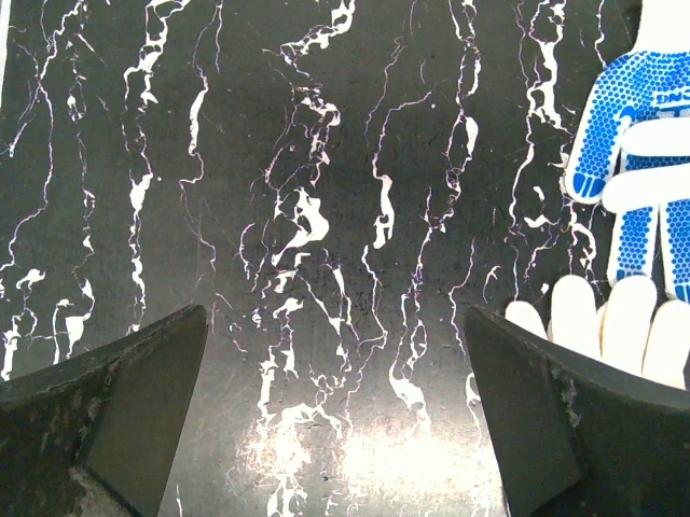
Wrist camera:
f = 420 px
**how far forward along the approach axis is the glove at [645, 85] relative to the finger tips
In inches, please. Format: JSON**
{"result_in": 7.9}

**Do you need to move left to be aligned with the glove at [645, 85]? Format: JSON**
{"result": false}

